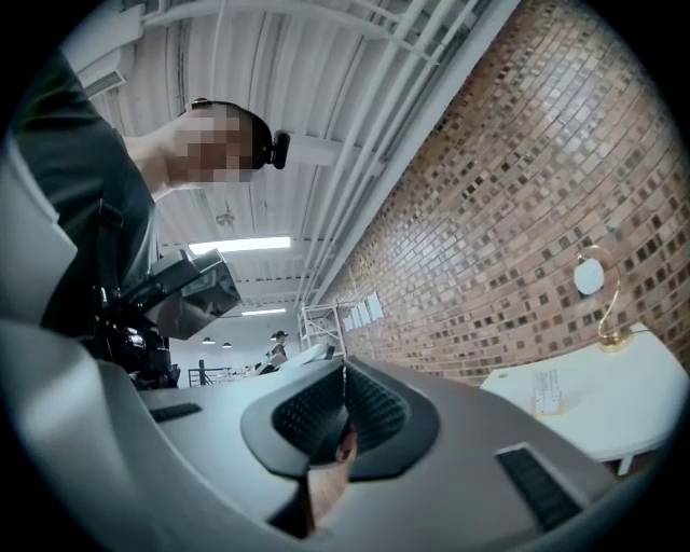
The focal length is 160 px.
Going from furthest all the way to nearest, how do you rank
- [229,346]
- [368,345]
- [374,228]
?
1. [229,346]
2. [368,345]
3. [374,228]

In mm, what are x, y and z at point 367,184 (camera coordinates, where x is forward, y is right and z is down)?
(1821, 269, -1088)

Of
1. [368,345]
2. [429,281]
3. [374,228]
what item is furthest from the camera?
[368,345]

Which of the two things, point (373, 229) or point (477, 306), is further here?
point (373, 229)

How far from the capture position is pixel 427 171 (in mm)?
1032

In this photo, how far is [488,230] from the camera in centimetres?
70.7

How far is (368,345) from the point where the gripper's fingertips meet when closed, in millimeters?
2092

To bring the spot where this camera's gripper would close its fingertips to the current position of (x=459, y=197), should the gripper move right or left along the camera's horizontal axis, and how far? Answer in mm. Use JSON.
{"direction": "right", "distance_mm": 721}

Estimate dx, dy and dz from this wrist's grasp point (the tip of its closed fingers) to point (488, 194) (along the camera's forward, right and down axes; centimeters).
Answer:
(56.4, 79.6, -49.4)

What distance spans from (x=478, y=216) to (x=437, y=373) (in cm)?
112.5

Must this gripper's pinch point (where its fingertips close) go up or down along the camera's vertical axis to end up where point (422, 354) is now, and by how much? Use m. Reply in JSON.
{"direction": "down", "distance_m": 0.593}

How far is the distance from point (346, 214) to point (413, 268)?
999mm

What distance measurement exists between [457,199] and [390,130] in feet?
2.459

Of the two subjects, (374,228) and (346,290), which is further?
(346,290)

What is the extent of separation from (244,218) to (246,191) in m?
0.467

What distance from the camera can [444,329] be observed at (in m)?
1.007

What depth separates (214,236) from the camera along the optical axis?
2.092 m

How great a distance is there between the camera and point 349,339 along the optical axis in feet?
8.256

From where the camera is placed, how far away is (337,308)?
9.568ft

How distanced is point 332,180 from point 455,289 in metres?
1.367

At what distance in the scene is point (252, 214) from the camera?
1.982 metres

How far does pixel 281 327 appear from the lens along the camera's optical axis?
436.2 cm

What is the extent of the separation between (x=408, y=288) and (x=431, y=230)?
0.516 m

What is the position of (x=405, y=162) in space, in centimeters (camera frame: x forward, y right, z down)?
(119.7, 52.4, -96.9)

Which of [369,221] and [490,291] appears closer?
[490,291]

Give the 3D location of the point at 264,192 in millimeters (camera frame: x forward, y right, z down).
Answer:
(1748, -970, -1002)

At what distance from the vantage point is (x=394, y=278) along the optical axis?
1.502m
